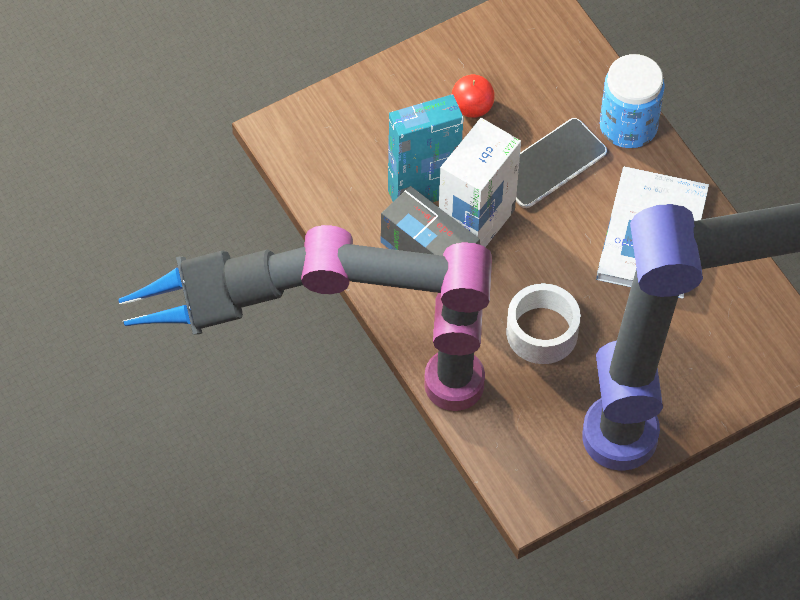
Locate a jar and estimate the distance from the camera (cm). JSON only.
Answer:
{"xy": [632, 101], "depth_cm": 398.9}

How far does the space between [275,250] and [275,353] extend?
189mm

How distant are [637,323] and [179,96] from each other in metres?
1.537

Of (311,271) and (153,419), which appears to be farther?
(153,419)

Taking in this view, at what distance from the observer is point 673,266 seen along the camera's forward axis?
11.180 feet

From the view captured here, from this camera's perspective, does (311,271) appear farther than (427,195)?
No

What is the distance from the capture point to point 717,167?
4.844 metres

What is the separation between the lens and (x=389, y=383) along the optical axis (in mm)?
4636

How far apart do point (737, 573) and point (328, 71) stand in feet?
3.634

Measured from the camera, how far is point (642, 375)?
144.01 inches

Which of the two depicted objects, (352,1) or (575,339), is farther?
(352,1)

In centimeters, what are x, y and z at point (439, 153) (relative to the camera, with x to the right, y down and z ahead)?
(5.2, -19.5, 393.8)

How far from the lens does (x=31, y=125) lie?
15.971 ft

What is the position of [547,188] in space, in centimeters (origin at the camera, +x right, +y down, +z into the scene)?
(20.1, -15.2, 404.5)

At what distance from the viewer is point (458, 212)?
3.928 m

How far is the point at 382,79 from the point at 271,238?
683 millimetres

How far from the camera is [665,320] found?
11.644 ft

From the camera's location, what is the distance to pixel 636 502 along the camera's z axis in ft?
14.888
